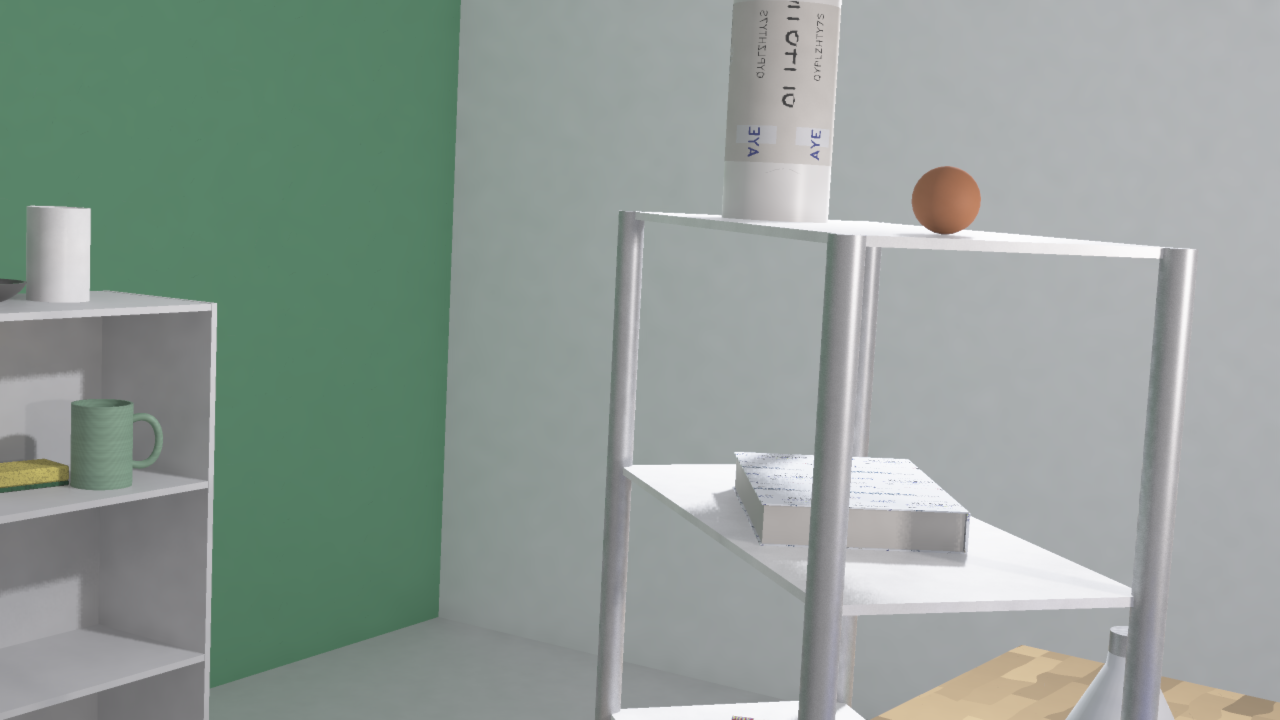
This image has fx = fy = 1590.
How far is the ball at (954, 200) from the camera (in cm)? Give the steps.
Actual size ≈ 3.9 cm
Edge pixels: (912, 200), (980, 200)
Size in pixels = 980 − 912 = 68 px
Depth = focal length × actual size / size in pixels = 1590 × 3.9 / 68 = 91.2 cm
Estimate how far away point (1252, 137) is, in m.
3.48
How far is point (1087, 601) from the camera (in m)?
0.89
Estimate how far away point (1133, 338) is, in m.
3.65
